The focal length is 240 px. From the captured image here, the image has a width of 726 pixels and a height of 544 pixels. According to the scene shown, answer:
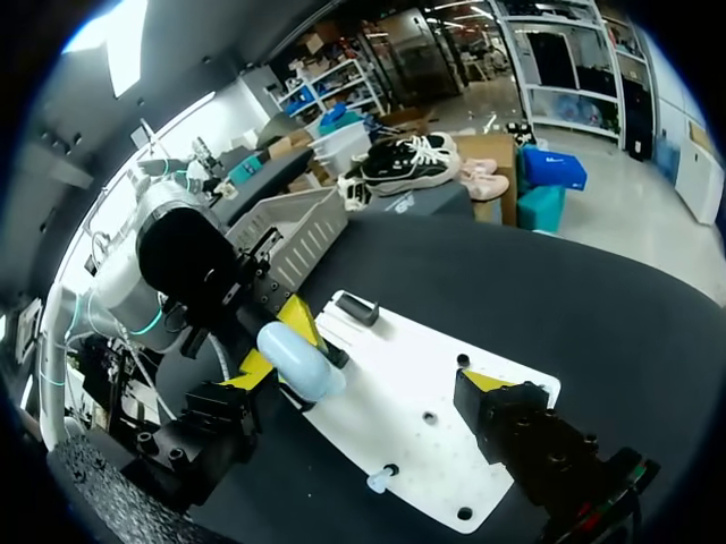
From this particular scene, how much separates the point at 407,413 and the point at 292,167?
140.6 centimetres

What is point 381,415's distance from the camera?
0.207 meters

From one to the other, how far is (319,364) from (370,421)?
0.428ft

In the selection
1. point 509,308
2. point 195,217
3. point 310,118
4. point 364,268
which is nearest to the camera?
point 195,217

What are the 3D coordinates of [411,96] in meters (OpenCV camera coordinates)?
(0.762, -3.323, 3.225)

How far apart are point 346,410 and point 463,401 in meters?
0.169

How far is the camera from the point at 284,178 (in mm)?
1222

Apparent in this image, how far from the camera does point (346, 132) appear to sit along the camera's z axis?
151.2 cm

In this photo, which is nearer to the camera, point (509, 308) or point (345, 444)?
point (345, 444)

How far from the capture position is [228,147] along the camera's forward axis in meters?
3.502

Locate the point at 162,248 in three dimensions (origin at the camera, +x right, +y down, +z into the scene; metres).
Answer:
(-0.146, -0.026, 0.123)

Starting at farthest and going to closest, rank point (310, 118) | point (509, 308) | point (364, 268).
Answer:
point (310, 118) → point (364, 268) → point (509, 308)

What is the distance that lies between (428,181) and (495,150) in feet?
1.815

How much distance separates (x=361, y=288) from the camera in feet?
1.104

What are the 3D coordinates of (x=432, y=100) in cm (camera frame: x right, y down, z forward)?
(135.2, -385.9, 377.7)

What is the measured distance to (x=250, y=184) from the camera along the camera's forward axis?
1466 millimetres

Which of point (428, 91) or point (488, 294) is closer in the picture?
point (488, 294)

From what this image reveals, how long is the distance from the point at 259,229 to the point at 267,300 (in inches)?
21.84

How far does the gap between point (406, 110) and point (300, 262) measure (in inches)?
100.15

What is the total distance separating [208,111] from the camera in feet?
9.432

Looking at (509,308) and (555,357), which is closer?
(555,357)

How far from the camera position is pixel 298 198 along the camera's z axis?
497 mm

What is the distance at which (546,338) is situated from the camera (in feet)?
0.605
